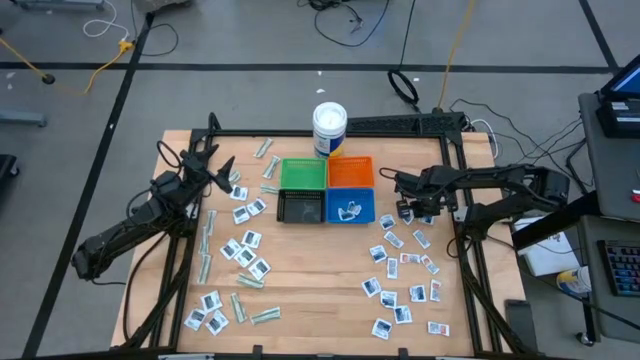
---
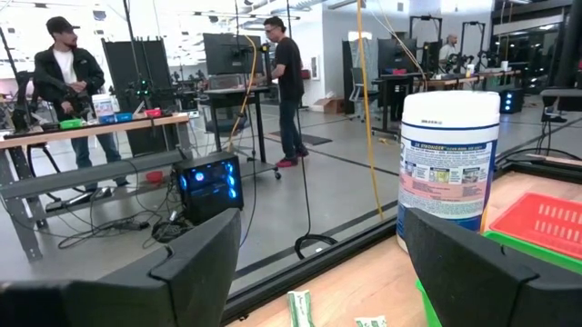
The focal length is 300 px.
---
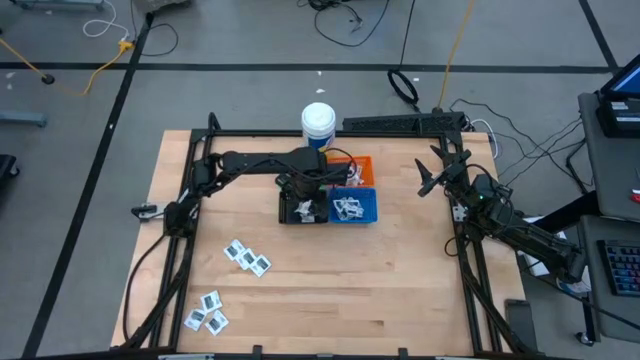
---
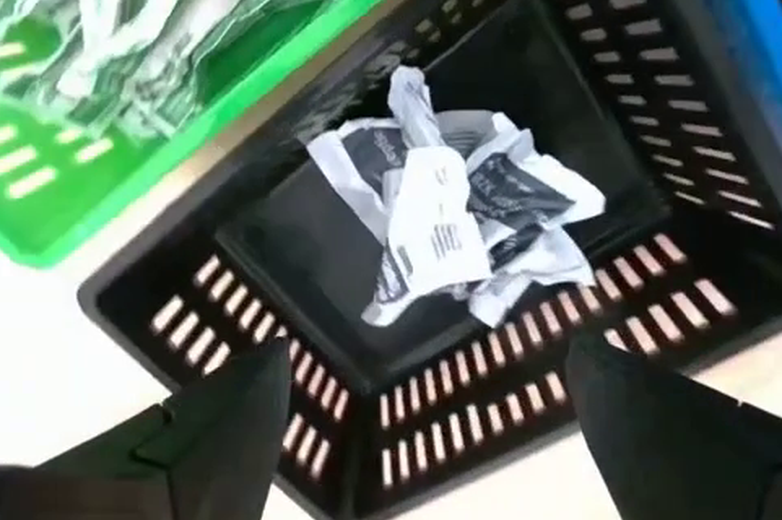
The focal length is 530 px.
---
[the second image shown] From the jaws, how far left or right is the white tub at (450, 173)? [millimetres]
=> Right: 159 mm
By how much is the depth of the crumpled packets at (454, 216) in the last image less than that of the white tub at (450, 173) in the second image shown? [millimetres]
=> 180 mm
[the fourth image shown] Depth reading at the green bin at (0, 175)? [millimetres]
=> 131 mm
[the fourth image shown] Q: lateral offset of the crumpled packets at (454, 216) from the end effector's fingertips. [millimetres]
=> Right: 9 mm
